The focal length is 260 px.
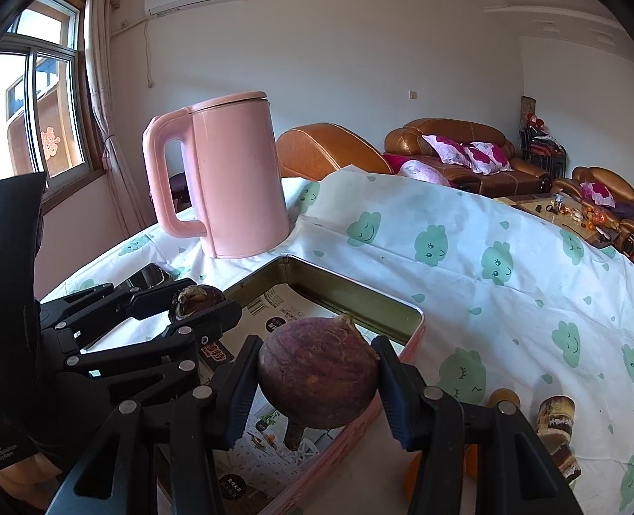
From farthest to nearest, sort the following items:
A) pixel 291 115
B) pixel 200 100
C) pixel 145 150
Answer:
pixel 291 115 > pixel 200 100 > pixel 145 150

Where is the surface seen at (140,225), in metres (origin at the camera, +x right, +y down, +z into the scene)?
(-1.356, -0.269, 1.680)

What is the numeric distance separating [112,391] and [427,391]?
0.114 m

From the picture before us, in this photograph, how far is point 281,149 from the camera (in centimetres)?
155.5

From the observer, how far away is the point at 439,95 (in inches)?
92.85

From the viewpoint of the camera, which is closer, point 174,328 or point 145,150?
point 174,328

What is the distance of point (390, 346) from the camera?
0.329 ft

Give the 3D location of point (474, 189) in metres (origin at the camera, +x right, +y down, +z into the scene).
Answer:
(1.331, -0.597, 1.887)

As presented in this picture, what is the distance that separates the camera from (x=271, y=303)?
25.6cm

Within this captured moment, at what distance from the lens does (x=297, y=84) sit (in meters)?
1.964

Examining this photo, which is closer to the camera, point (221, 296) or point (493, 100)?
point (221, 296)

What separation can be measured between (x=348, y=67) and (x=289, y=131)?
4.231 ft

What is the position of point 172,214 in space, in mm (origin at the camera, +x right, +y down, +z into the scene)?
(-175, -55, 282)

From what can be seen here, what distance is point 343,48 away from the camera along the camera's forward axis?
188.7cm

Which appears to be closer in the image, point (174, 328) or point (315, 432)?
point (174, 328)

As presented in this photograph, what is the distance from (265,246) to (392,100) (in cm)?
263.8

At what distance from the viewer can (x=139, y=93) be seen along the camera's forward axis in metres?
1.491

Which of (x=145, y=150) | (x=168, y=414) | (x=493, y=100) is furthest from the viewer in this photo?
(x=493, y=100)

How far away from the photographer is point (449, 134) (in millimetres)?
2301

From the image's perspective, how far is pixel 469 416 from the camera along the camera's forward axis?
0.195 ft

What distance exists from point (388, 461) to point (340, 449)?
0.150 feet

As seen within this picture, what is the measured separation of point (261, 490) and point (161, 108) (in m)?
2.433

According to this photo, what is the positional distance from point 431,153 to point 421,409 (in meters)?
2.505
